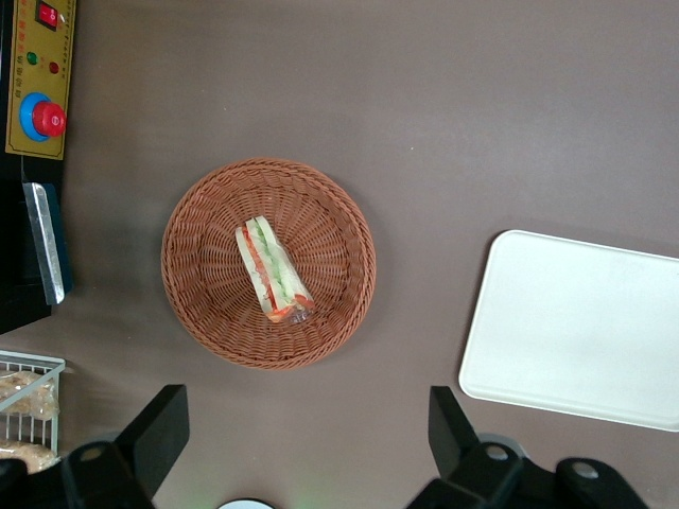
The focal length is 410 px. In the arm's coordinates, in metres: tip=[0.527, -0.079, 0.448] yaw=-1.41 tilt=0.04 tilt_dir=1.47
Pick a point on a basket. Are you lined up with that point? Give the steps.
Basket: pixel (314, 217)
Spot straight below the gripper: (343, 249)
Offset right in the picture ≈ -0.040 m
Offset up in the picture ≈ 0.045 m
Picture right, in the arm's axes = (cos(yaw), sin(yaw)) = (cos(-1.41), sin(-1.41)) = (0.160, -0.987)
Picture up, in the arm's axes = (-sin(yaw), cos(yaw)) = (0.987, 0.160)
Move = offset right * picture right + offset up * picture up = -0.040 * (0.160, -0.987) + 0.045 * (0.987, 0.160) = (0.038, 0.047) m
Target = tip + move = (0.527, -0.079) + (0.038, 0.047) = (0.565, -0.032) m
Length of the move = sqrt(0.038^2 + 0.047^2) = 0.060 m
Lined up (within 0.02 m)? 0.060 >= 0.02, so no
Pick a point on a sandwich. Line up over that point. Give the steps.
Sandwich: pixel (286, 301)
Spot straight below the gripper: (343, 249)
Offset right in the picture ≈ -0.066 m
Offset up in the picture ≈ -0.049 m
Picture right, in the arm's axes = (cos(yaw), sin(yaw)) = (cos(-1.41), sin(-1.41)) = (0.160, -0.987)
Picture up, in the arm's axes = (-sin(yaw), cos(yaw)) = (0.987, 0.160)
Move = offset right * picture right + offset up * picture up = -0.066 * (0.160, -0.987) + (-0.049) * (0.987, 0.160) = (-0.059, 0.057) m
Target = tip + move = (0.527, -0.079) + (-0.059, 0.057) = (0.468, -0.022) m
Length of the move = sqrt((-0.059)^2 + 0.057^2) = 0.082 m
Lined up before moving (within 0.02 m)? 0.082 >= 0.02, so no
